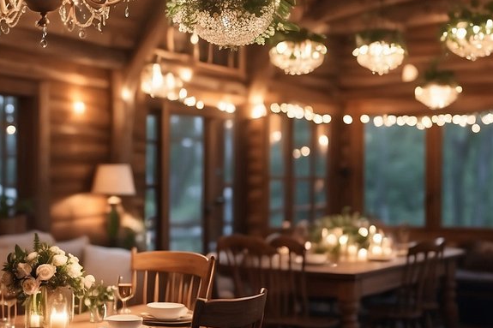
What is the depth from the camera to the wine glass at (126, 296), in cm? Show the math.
Opposite edges: (133, 281), (120, 310)
Real span parallel to the image plane ≈ 13.9 cm
Apparent span = sqrt((133 - 120)^2 + (310 - 281)^2) = 32 px
Focal length ≈ 800 px
Depth = focal length * real span / apparent span = 800 * 13.9 / 32 = 347.5 cm
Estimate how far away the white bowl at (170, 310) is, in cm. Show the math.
Opposite edges: (147, 310), (188, 311)
Real span parallel to the image plane ≈ 18.3 cm
Apparent span = sqrt((188 - 147)^2 + (311 - 310)^2) = 41 px
Depth = focal length * real span / apparent span = 800 * 18.3 / 41 = 357.1 cm
